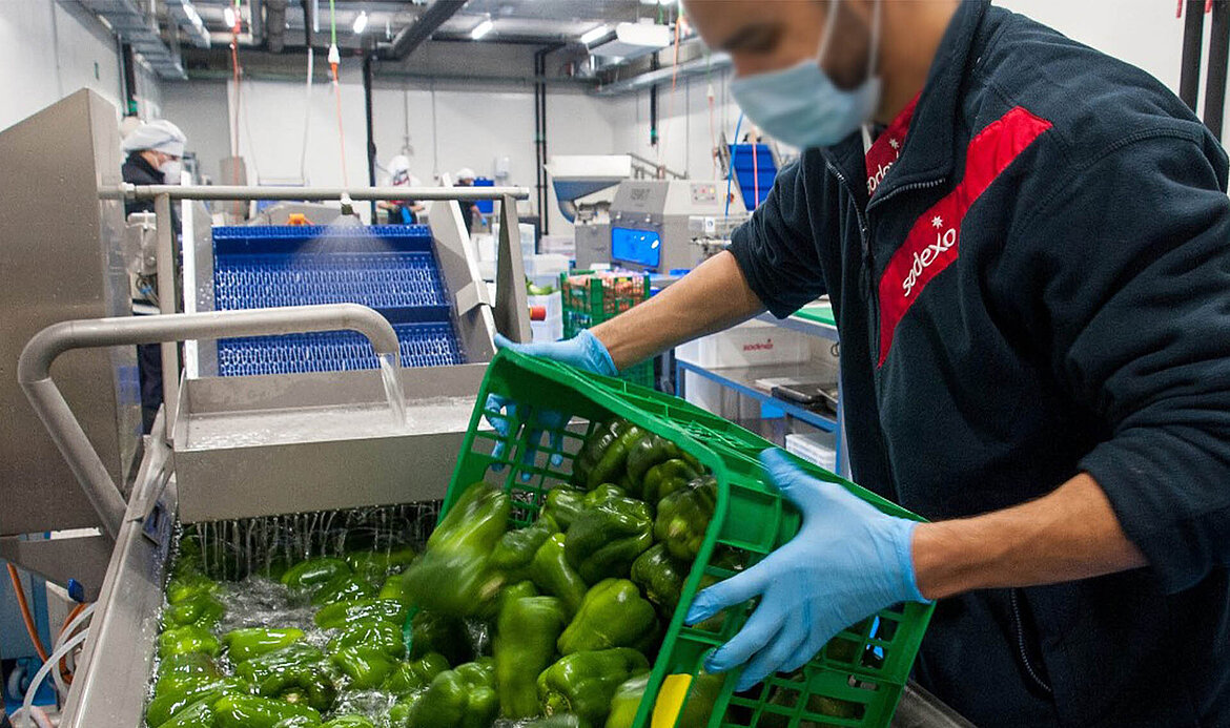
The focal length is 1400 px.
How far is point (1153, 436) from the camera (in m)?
1.042
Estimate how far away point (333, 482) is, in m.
1.406
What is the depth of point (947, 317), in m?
1.143
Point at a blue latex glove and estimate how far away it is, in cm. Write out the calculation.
Position in the image: (811, 577)
Opposite edges: (717, 670), (877, 511)
Size in pixels = sqrt((877 - 717)**2 + (670 - 511)**2) = 226 px
True size ~ 17.0 cm
Depth = focal length * true size / size in pixels = 1400 * 17.0 / 226 = 105.3 cm
